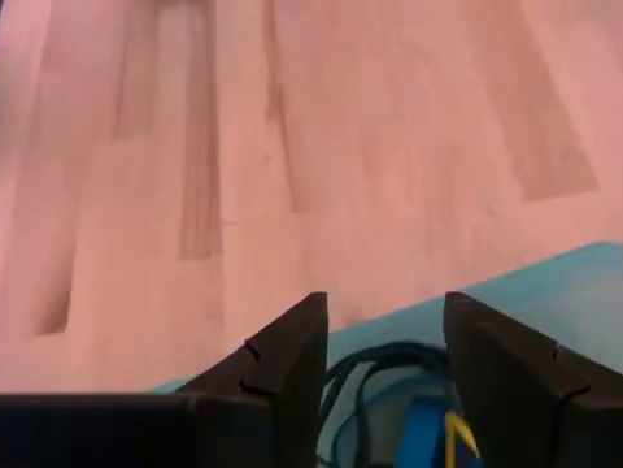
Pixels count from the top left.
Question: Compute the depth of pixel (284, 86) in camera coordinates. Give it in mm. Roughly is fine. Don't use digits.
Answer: three hundred seven millimetres

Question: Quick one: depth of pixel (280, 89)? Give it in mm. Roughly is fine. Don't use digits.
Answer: three hundred six millimetres

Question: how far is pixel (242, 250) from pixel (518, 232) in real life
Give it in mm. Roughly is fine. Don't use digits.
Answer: one hundred sixty-five millimetres

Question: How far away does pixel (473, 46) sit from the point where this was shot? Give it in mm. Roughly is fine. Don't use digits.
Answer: two hundred ninety-nine millimetres

